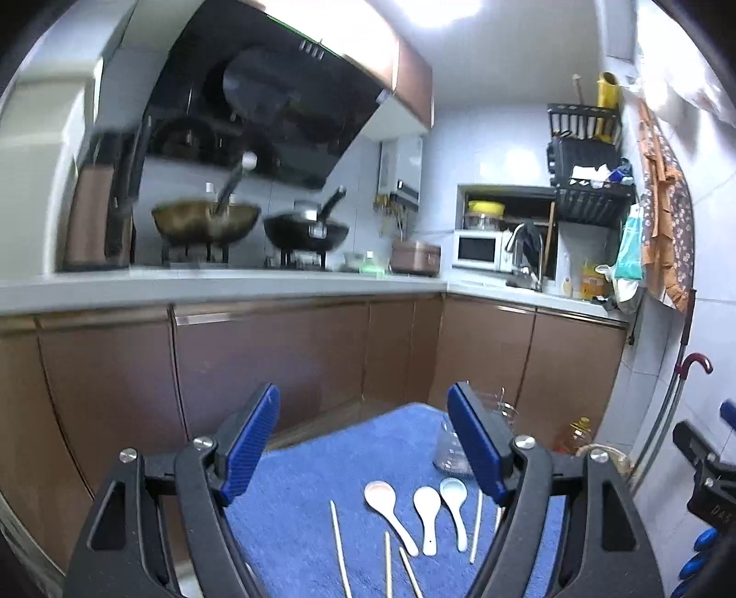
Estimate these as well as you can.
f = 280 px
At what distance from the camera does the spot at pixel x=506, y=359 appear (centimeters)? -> 114.9 centimeters from the camera.
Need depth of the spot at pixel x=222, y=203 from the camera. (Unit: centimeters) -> 52.9 centimeters from the camera.
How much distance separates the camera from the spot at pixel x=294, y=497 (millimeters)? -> Its depth is about 374 millimeters.
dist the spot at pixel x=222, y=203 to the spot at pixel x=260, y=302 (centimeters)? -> Around 24.1 centimeters.
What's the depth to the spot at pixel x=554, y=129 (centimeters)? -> Approximately 97.8 centimeters.
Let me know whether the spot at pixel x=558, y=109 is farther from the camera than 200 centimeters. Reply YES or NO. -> NO
